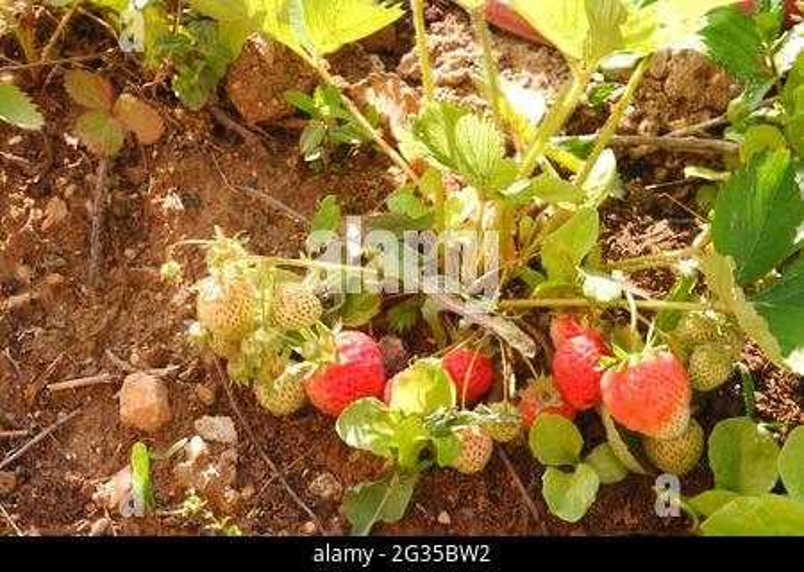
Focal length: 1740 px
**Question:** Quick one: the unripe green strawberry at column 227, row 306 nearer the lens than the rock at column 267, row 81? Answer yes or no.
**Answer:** yes

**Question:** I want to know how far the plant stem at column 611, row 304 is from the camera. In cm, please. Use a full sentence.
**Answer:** In camera coordinates, the plant stem at column 611, row 304 has a depth of 67.4 centimetres.

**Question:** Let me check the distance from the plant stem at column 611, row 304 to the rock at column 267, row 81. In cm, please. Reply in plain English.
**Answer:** Straight-line distance, the plant stem at column 611, row 304 to the rock at column 267, row 81: 18.6 centimetres.

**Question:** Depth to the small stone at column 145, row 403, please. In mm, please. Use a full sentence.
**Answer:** Along the camera's viewing axis, the small stone at column 145, row 403 is 686 millimetres out.

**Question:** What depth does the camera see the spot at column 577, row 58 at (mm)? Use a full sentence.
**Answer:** From where the picture was taken, the spot at column 577, row 58 is about 628 millimetres away.

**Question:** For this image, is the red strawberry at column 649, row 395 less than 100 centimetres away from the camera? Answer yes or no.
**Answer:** yes

